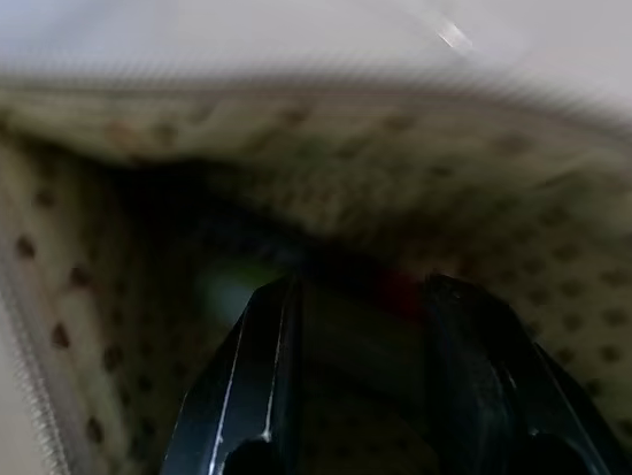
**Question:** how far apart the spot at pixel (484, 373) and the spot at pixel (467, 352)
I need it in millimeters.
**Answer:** Around 4 millimeters

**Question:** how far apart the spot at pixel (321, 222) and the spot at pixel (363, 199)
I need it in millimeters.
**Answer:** Around 13 millimeters

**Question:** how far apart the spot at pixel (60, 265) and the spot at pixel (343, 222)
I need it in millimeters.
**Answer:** Around 63 millimeters

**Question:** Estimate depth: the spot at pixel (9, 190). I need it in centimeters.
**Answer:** Around 7.2 centimeters

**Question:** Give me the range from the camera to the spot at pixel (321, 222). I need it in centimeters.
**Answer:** Around 11.4 centimeters

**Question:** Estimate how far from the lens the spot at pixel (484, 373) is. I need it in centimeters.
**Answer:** Around 6.2 centimeters

